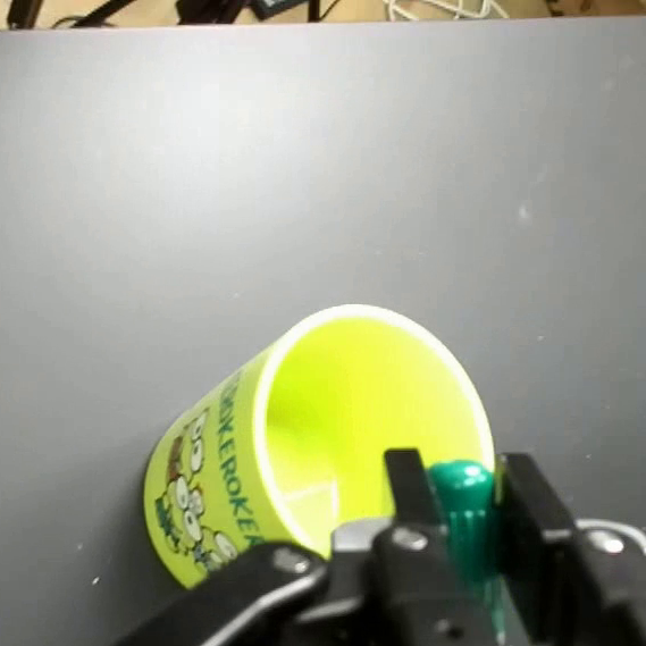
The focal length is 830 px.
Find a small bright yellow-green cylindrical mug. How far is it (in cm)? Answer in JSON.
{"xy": [317, 435], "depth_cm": 32.9}
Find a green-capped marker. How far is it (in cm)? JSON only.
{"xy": [463, 484], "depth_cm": 16.0}
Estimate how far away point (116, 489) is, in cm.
30.1
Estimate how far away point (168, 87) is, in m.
0.363
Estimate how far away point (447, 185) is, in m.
0.440
